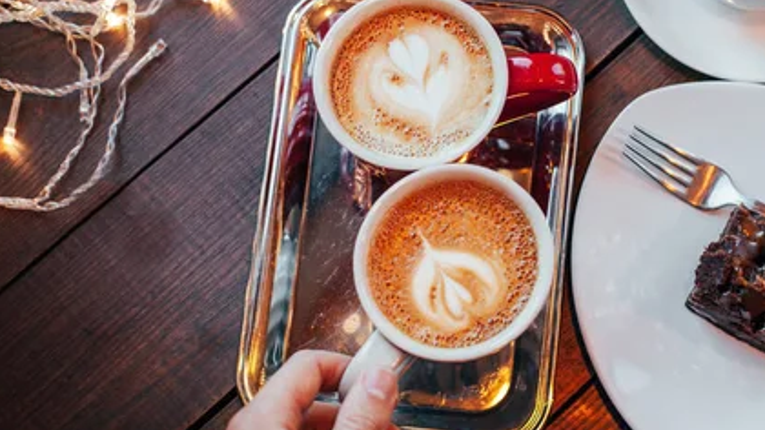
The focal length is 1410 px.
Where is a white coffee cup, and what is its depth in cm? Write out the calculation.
Location: (507, 70)
Edges: (314, 68), (578, 82)
Span in pixels = √((578 − 314)² + (82 − 68)²) = 264 px
Actual span ≈ 13.3 cm
Depth = focal length × actual span ÷ span in pixels = 1410 × 13.3 ÷ 264 = 71.0 cm
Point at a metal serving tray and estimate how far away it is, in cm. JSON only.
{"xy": [339, 206], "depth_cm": 75.9}
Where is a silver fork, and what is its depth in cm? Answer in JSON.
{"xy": [725, 192], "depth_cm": 75.4}
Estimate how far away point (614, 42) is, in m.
0.781
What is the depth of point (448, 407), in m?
0.748
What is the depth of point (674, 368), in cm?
74.3
